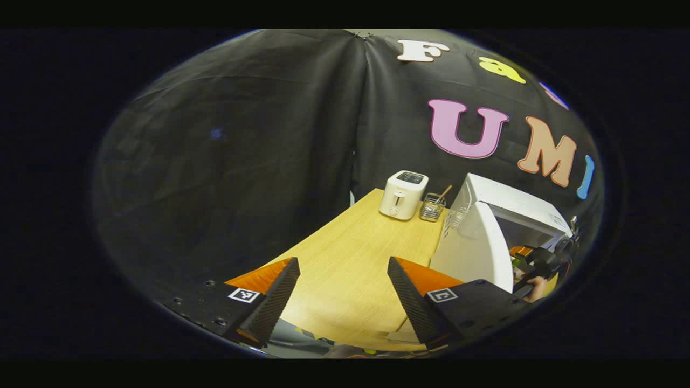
What is the distance between the camera and the surface at (330, 270), in centimetres? 36.8 cm
Find the depth of the white toaster near (403, 194). Answer in centimetres. 53.4 cm
Using depth, how far is the surface at (208, 199) from the white toaster near (403, 194), in centimetres? 59.4 cm
